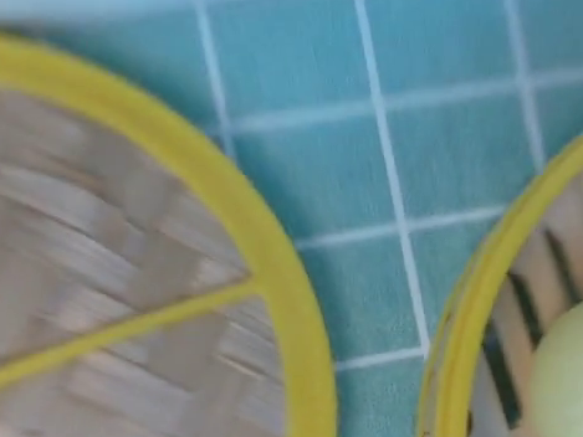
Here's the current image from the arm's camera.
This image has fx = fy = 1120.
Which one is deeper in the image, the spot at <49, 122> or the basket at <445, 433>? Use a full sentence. Of the basket at <445, 433> and the spot at <49, 122>, the camera is farther from the spot at <49, 122>.
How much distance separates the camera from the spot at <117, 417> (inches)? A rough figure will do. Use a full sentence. The estimated depth of the spot at <117, 417> from the camera is 12 inches.
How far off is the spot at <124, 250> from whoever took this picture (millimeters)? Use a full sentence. The range from the camera to the spot at <124, 250> is 325 millimeters.
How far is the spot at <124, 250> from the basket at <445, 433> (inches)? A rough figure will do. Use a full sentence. Between the spot at <124, 250> and the basket at <445, 433>, the distance is 4 inches.
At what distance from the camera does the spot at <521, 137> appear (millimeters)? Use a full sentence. The spot at <521, 137> appears at a camera distance of 356 millimeters.
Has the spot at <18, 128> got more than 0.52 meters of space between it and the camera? no
